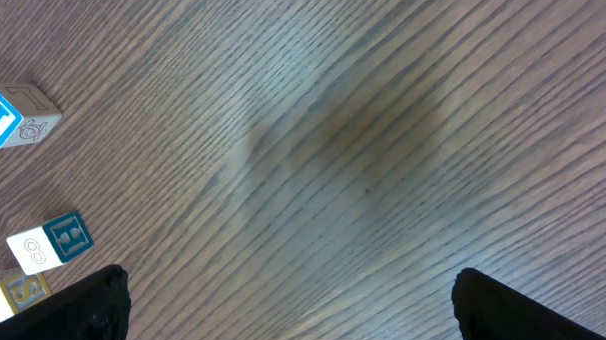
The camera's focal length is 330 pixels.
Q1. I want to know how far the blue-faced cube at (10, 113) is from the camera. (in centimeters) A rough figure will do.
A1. 20 centimeters

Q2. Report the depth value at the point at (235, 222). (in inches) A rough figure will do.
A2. 9 inches

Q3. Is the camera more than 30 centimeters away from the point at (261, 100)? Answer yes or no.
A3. no

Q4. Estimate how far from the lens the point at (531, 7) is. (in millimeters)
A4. 181 millimeters

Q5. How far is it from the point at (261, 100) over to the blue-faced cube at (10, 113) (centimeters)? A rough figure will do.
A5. 16 centimeters

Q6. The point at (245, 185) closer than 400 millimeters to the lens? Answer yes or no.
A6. yes

